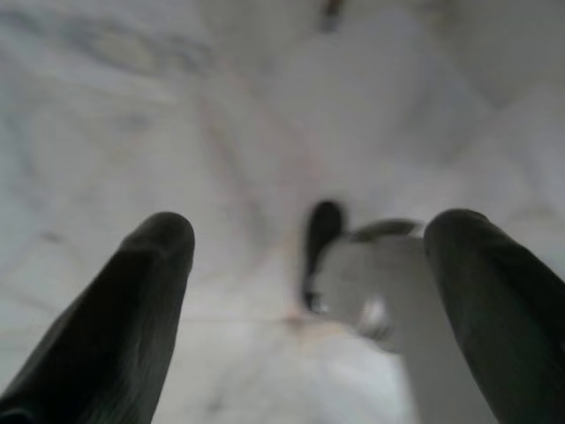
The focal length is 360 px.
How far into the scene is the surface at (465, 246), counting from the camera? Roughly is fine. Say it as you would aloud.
Eighty-four millimetres

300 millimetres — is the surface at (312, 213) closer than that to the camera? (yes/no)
No

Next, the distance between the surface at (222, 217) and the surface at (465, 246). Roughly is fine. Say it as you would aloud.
Five hundred twenty millimetres

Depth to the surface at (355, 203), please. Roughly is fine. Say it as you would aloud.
Five hundred ninety millimetres

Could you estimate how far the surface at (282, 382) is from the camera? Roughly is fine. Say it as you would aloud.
Five hundred ninety-six millimetres

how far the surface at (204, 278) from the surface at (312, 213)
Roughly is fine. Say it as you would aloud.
Two hundred five millimetres

